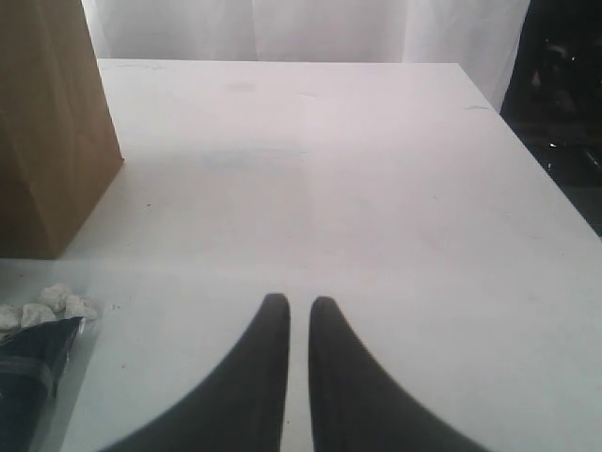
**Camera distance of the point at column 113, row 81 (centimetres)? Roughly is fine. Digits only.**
65

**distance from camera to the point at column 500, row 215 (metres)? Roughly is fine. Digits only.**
0.41

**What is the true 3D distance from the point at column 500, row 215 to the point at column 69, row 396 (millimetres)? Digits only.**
355

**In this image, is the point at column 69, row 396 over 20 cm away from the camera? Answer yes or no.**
yes

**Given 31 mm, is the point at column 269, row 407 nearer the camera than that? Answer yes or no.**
no

